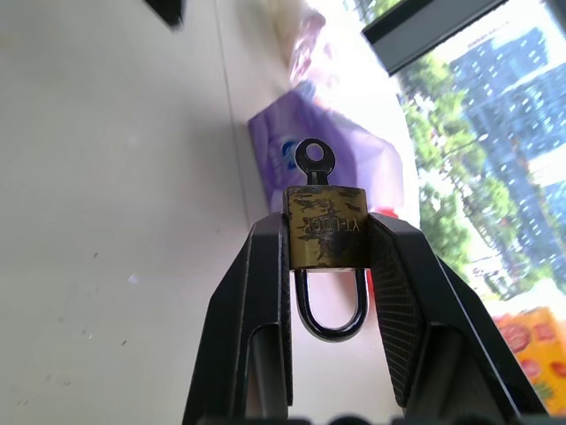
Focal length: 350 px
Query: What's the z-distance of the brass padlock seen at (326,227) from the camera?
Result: 9.7 cm
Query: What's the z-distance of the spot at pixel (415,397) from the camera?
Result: 6.8 cm
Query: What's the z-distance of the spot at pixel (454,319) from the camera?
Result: 6.0 cm
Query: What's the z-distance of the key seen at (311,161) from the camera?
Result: 11.2 cm
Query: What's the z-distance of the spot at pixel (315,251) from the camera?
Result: 9.4 cm
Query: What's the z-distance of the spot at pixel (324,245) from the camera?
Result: 9.5 cm
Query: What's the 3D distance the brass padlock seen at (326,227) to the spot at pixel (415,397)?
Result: 4.5 cm
